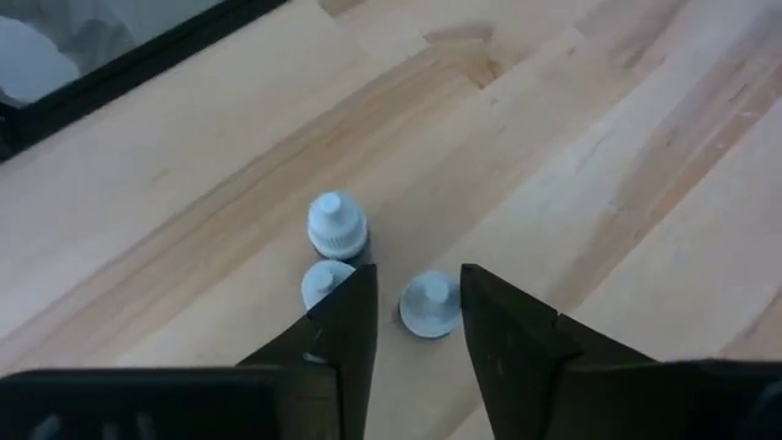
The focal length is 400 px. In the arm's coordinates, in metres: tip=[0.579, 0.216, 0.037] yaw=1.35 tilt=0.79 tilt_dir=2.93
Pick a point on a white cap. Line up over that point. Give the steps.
White cap: pixel (430, 311)
Where the gripper would land: (422, 298)
Gap right in the image ≈ 0.003 m
Gap up in the image ≈ -0.003 m
Image right, in the arm's axes = (cos(yaw), sin(yaw)) = (cos(1.35), sin(1.35)) = (0.219, 0.976)
Image up, in the arm's axes = (-sin(yaw), cos(yaw)) = (-0.976, 0.219)
Move = gap right * image right + gap up * image up = 0.003 * (0.219, 0.976) + (-0.003) * (-0.976, 0.219) = (0.004, 0.002) m
New position = tip + move = (0.579, 0.216) + (0.004, 0.002) = (0.583, 0.218) m
Distance to move = sqrt(0.004^2 + 0.002^2) = 0.004 m
Lined up to begin with (within 0.02 m)? 0.004 < 0.02, so yes
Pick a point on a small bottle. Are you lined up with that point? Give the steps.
Small bottle: pixel (337, 230)
Where the gripper would land: (422, 298)
Gap right in the image ≈ -0.024 m
Gap up in the image ≈ 0.013 m
Image right, in the arm's axes = (cos(yaw), sin(yaw)) = (cos(1.35), sin(1.35)) = (0.219, 0.976)
Image up, in the arm's axes = (-sin(yaw), cos(yaw)) = (-0.976, 0.219)
Move = gap right * image right + gap up * image up = -0.024 * (0.219, 0.976) + 0.013 * (-0.976, 0.219) = (-0.018, -0.021) m
New position = tip + move = (0.579, 0.216) + (-0.018, -0.021) = (0.561, 0.195) m
Distance to move = sqrt((-0.018)^2 + (-0.021)^2) = 0.028 m
Lined up (within 0.02 m)? 0.028 >= 0.02, so no
